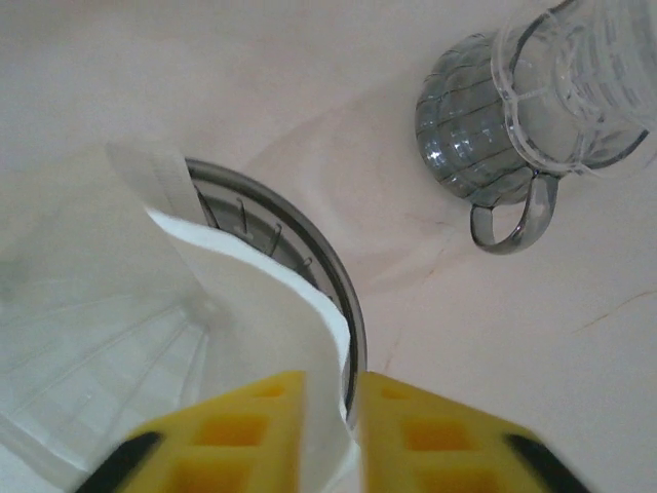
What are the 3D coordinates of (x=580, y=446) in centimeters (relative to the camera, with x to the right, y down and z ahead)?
(19.9, 15.6, 31.2)

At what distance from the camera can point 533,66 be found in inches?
6.91

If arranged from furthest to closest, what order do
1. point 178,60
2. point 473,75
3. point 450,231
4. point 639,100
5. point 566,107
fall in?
point 450,231 > point 178,60 > point 473,75 > point 566,107 > point 639,100

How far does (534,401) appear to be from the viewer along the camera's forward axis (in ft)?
0.999

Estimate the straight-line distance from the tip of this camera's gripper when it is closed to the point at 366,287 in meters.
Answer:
0.191

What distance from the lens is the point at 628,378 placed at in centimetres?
31.0

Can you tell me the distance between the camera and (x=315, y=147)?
0.269 meters

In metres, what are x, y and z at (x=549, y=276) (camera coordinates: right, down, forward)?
(0.164, 0.022, 0.295)

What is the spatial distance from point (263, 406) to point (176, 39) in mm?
255

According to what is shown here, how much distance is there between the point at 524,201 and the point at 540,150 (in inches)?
4.47

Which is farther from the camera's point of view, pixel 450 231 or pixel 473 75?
pixel 450 231

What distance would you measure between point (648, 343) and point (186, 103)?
381 millimetres

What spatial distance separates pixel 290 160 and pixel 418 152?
8.8cm

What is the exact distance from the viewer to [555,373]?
304 millimetres

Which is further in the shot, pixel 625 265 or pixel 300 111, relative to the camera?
pixel 625 265

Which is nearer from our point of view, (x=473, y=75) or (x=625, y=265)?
(x=473, y=75)

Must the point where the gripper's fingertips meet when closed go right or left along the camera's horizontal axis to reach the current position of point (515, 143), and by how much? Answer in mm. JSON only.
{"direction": "right", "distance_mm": 85}

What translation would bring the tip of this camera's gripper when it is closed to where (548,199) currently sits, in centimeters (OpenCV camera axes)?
(10.9, -5.7, 10.5)

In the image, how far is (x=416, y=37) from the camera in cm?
26.7

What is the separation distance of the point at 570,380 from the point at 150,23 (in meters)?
0.387

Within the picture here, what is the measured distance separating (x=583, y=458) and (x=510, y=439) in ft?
1.099

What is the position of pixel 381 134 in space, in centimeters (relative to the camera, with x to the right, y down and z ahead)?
(3.7, -7.6, 27.2)

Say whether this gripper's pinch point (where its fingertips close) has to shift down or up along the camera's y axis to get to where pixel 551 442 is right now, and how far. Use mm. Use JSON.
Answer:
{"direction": "down", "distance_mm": 118}

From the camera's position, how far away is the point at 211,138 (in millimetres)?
262

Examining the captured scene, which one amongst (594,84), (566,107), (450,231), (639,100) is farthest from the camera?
(450,231)

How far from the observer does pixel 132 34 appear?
251mm

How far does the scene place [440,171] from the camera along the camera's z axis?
0.836 ft
